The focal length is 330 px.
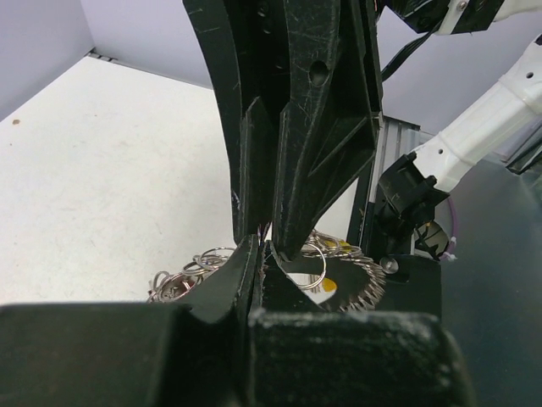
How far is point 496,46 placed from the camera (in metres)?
0.59

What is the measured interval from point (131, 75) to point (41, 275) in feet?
1.66

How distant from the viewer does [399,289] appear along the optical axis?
0.52m

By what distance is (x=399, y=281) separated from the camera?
52.3 cm

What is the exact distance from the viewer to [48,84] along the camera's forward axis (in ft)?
2.43

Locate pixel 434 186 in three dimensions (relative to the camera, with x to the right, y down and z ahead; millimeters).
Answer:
(221, -27, 445)

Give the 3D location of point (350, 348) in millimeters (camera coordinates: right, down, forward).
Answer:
(8, 13, 31)

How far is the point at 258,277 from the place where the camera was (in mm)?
97

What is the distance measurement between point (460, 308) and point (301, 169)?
1.617 ft

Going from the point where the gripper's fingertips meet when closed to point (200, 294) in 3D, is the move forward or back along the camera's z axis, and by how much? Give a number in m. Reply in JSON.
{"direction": "back", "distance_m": 0.065}

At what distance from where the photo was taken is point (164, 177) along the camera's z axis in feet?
1.98

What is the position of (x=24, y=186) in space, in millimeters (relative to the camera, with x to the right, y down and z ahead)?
(-415, -35, 560)

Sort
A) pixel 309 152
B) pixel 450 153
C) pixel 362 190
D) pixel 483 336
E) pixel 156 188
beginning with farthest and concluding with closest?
1. pixel 362 190
2. pixel 156 188
3. pixel 483 336
4. pixel 450 153
5. pixel 309 152

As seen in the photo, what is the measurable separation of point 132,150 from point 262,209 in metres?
0.55

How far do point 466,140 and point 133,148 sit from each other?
0.56 meters

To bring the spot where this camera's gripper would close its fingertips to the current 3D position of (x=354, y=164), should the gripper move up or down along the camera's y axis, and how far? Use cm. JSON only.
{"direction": "up", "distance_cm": 3.8}

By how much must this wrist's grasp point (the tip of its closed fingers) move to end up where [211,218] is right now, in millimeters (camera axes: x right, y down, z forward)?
(-92, 1, 410)

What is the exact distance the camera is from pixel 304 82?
0.13 meters

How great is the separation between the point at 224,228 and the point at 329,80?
1.454 ft

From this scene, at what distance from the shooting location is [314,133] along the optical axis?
5.36 inches

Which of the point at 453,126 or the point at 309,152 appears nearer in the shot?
the point at 309,152

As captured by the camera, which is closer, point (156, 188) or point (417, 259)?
point (417, 259)

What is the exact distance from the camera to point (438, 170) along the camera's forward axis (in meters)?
0.44

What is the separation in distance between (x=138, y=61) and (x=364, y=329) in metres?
0.96

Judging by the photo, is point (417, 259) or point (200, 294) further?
point (417, 259)

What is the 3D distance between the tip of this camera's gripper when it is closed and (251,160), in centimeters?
3.8

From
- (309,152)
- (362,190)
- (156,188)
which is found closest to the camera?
(309,152)
